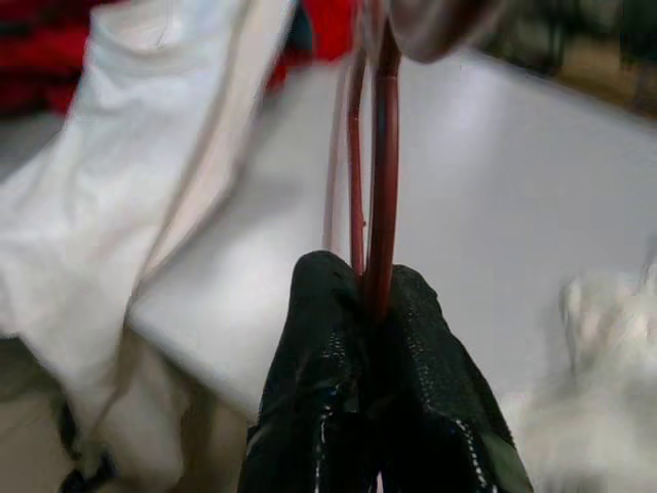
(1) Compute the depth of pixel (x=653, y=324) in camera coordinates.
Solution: Approximately 11.4 in.
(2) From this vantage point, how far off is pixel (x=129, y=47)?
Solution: Approximately 14.3 in.
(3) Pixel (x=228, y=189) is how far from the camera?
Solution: Approximately 14.1 in.
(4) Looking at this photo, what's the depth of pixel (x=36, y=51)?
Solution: Approximately 14.2 in.
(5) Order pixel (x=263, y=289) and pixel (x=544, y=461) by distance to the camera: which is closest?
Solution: Pixel (x=544, y=461).
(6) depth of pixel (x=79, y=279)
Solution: Approximately 11.4 in.
